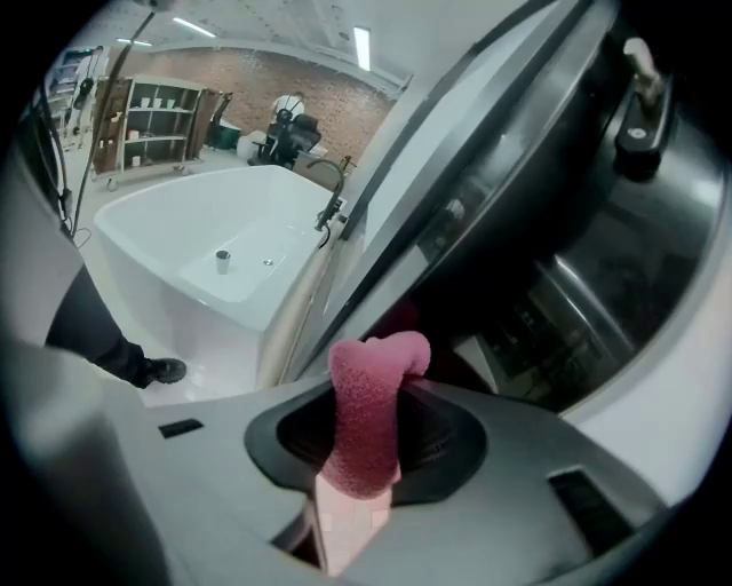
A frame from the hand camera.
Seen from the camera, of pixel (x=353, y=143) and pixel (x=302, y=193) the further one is pixel (x=353, y=143).
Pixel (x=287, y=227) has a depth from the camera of 142 cm.
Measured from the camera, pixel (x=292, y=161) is 168 cm away.
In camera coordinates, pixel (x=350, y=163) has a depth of 166 cm.
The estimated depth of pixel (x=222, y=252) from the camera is 76 cm.
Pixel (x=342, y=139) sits 276 cm from the camera.
